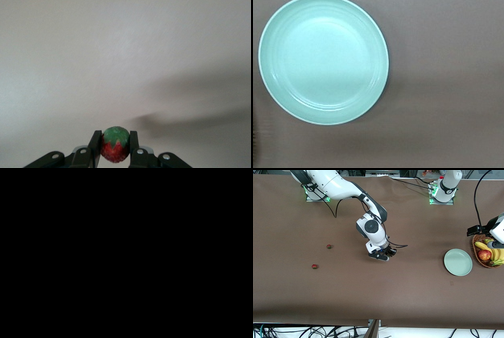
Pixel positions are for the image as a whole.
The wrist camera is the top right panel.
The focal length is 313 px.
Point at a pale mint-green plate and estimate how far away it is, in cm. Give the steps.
Location: (325, 58)
Opposite edges: (276, 12), (370, 106)
Apparent size = sqrt((370 - 276)^2 + (106 - 12)^2) = 133 px
Real size ≈ 19.8 cm
Depth = focal length * real size / apparent size = 313 * 19.8 / 133 = 46.6 cm
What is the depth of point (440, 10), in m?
0.480
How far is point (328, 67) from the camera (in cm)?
49.8
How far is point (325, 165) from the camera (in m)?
0.553
